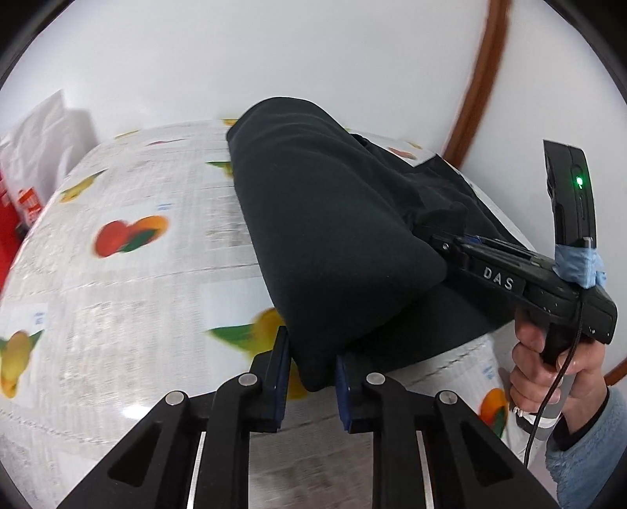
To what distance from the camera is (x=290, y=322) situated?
104mm

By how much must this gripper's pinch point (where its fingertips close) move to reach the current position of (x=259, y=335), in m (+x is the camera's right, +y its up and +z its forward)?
(-0.030, -0.005, 0.010)

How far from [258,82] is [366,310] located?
1.708ft

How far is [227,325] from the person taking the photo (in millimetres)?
141

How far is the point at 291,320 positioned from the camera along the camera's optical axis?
0.340 ft

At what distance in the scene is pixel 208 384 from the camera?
11.2 centimetres

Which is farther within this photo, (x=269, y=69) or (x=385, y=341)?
(x=269, y=69)

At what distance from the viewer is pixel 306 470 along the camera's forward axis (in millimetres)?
90

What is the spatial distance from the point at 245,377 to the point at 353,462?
82mm

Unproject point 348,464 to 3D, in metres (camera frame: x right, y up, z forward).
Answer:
(0.021, -0.103, 0.095)

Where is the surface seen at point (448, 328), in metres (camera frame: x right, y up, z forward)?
(0.110, -0.047, 0.165)

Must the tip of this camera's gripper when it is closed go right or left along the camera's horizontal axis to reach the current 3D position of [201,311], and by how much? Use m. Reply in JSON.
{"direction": "left", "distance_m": 0.070}

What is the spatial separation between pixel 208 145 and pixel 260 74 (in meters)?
0.230

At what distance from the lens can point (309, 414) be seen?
11.3 cm

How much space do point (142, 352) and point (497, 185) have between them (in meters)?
0.845

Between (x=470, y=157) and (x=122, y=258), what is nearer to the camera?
(x=122, y=258)

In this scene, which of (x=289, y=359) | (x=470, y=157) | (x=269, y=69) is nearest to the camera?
(x=289, y=359)

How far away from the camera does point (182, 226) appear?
19.2cm

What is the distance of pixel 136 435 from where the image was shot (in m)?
0.044

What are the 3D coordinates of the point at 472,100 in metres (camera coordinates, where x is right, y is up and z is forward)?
(0.493, 0.511, 0.467)

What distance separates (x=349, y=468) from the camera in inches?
3.67

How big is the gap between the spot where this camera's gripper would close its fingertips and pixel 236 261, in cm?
8.3

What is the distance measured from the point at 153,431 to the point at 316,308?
8.0cm

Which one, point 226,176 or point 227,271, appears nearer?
point 227,271

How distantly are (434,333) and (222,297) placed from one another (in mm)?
155

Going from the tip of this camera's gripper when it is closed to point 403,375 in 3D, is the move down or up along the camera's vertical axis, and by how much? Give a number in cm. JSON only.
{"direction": "down", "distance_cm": 3.7}

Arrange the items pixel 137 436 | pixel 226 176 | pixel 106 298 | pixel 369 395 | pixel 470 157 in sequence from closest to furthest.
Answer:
pixel 137 436 < pixel 369 395 < pixel 106 298 < pixel 226 176 < pixel 470 157
